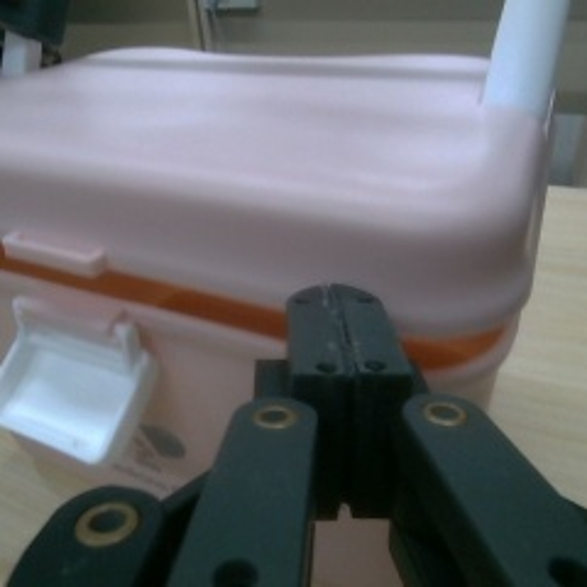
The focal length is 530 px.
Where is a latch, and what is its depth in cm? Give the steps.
Pixel: (69, 392)
Endpoints: (49, 446), (95, 312)
Size in pixels = √((95 - 49)² + (446 - 312)²) = 142 px
True size ≈ 3.7 cm
Distance = focal length × true size / size in pixels = 530 × 3.7 / 142 = 13.8 cm
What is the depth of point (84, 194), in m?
0.110
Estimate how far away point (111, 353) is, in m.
0.142
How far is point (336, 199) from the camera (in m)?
0.089
